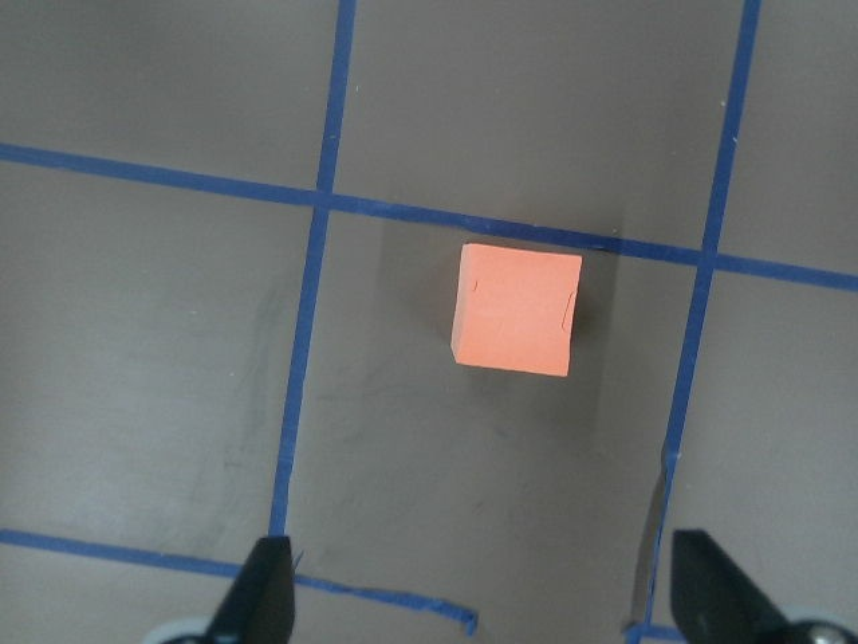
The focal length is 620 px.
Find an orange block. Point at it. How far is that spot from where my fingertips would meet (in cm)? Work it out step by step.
Where the fingertips would meet: at (478, 548), depth ≈ 16.0 cm
Orange block: at (518, 309), depth ≈ 31.8 cm
Ahead = object depth - fingertip depth = 31.8 - 16.0 = 15.8 cm
Right of the fingertips ≈ 3.2 cm
Down from the fingertips ≈ -6.5 cm
Straight-line distance = √(ahead² + right² + down²) = √(15.8² + 3.2² + (-6.5)²) = 17.4 cm
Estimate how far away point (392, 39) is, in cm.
36.0
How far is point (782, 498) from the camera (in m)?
0.391
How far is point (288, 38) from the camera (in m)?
0.360
